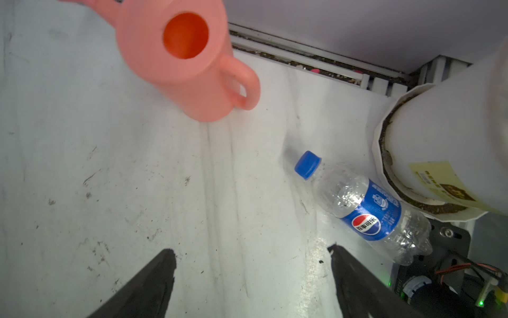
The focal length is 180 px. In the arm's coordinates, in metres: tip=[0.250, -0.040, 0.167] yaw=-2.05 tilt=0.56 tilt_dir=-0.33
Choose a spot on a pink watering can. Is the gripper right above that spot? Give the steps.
Pink watering can: at (186, 60)
Spot straight below the gripper: (258, 202)
Gap right in the image ~ -0.055 m
Gap up in the image ~ 0.126 m
Image right, in the arm's axes = (cos(yaw), sin(yaw)) = (cos(-2.05), sin(-2.05)) = (-0.461, -0.887)
Image up, in the arm's axes = (-sin(yaw), cos(yaw)) = (0.887, -0.461)
Move = gap right * image right + gap up * image up = -0.055 * (-0.461, -0.887) + 0.126 * (0.887, -0.461) = (0.137, -0.009) m
New position = tip + move = (0.250, -0.040) + (0.137, -0.009) = (0.387, -0.049) m
Length of the move = sqrt(0.137**2 + (-0.009)**2) = 0.137 m
Lined up (within 0.02 m)? 0.137 >= 0.02, so no
